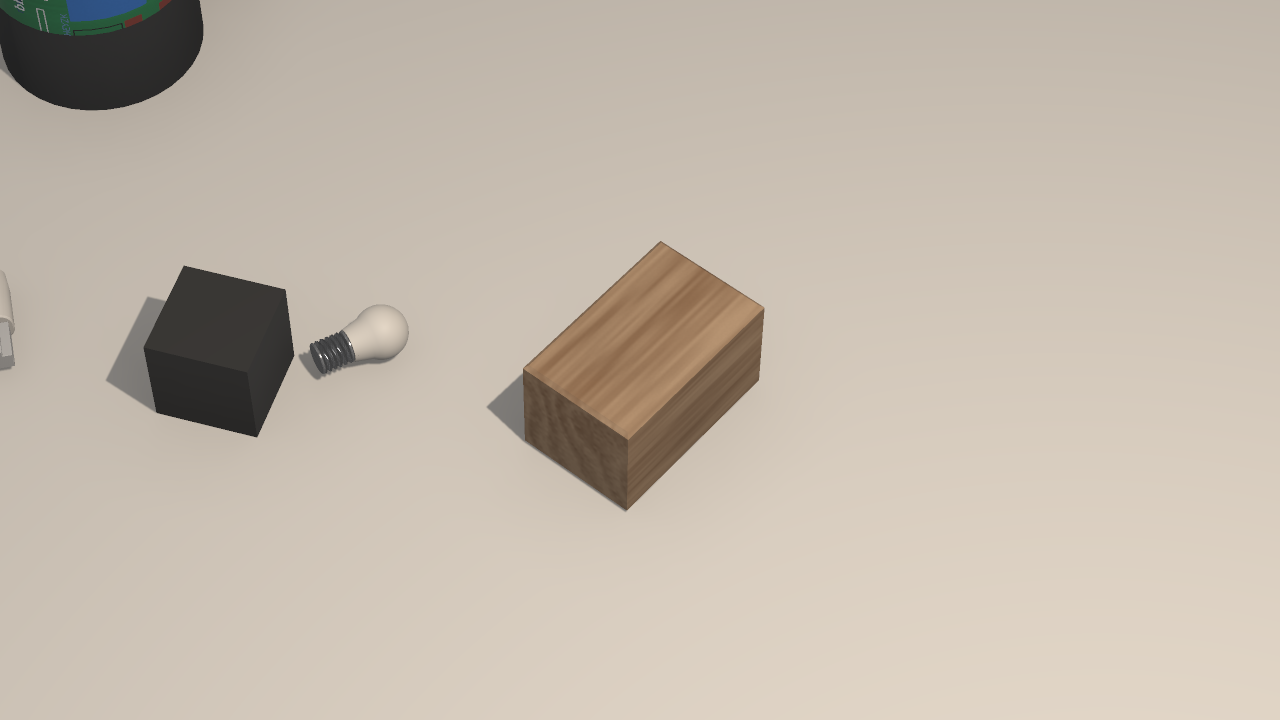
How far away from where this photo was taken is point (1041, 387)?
1.004 meters

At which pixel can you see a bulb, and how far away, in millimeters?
(363, 339), 994 millimeters

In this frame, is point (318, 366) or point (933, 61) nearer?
point (318, 366)

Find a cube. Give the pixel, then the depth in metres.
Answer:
(219, 351), 0.963 metres

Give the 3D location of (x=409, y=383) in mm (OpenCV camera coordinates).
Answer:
(-80, 8, 1002)

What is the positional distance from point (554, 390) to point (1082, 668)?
0.634ft

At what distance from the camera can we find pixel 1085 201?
1056 millimetres

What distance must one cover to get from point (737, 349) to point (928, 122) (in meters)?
0.156

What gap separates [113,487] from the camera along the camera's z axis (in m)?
0.973

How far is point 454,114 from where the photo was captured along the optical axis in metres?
1.078

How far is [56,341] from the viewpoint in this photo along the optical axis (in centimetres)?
101.1

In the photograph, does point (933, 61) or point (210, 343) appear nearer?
point (210, 343)

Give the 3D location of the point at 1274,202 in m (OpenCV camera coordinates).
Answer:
(0.231, -0.057, 1.057)

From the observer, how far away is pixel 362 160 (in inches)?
41.87

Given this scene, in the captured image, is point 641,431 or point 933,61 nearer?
point 641,431

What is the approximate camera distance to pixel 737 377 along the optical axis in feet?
3.231

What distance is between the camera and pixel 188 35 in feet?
3.542

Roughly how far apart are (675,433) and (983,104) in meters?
0.205

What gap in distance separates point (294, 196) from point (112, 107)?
8.2 centimetres
